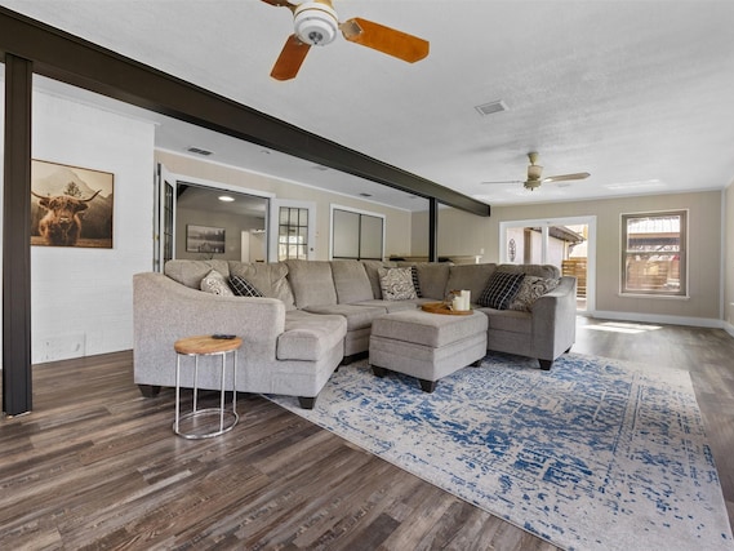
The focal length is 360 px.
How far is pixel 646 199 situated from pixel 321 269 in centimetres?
646

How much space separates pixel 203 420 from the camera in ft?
7.16

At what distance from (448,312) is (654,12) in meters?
2.33

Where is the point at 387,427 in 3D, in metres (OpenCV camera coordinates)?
(0.12, 0.88, 2.11)

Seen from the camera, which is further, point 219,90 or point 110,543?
point 219,90

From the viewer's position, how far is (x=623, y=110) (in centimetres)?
328

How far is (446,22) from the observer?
84.0 inches

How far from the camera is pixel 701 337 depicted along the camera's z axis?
5.11m

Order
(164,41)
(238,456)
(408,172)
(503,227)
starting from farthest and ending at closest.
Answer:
1. (503,227)
2. (408,172)
3. (164,41)
4. (238,456)

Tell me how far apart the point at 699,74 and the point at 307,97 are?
118 inches

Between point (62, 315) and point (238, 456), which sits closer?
point (238, 456)

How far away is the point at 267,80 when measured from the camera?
9.49 ft

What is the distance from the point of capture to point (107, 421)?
2.13 meters

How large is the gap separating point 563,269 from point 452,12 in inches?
308

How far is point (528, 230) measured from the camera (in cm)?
834

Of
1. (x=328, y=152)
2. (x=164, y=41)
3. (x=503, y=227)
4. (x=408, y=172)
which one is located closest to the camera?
(x=164, y=41)

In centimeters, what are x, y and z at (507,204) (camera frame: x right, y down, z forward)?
(317, -160, 817)

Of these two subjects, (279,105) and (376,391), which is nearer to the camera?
(376,391)

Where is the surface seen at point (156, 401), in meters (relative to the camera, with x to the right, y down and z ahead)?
(-1.41, 0.84, 2.44)

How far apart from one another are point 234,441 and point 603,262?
759 centimetres

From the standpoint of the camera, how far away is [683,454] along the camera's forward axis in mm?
1825

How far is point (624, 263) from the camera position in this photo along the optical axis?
6968 mm

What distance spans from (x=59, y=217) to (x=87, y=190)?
35cm
